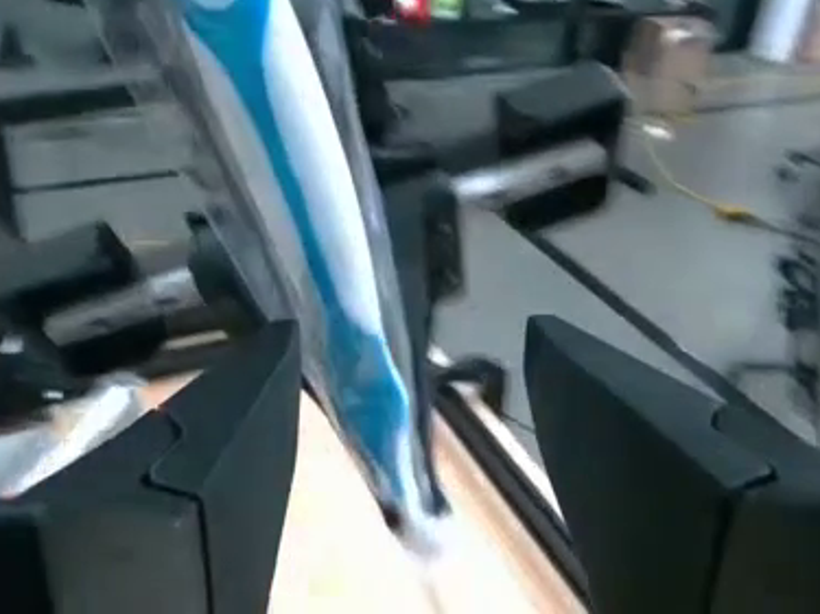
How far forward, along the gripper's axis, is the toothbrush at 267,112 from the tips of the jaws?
26 mm
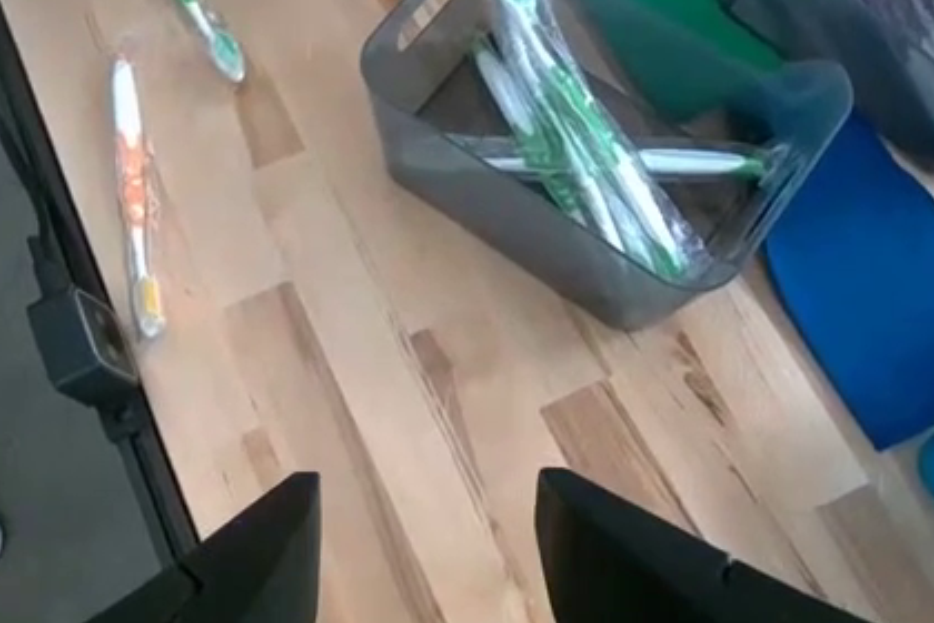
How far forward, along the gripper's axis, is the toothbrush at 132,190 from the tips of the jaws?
319 mm
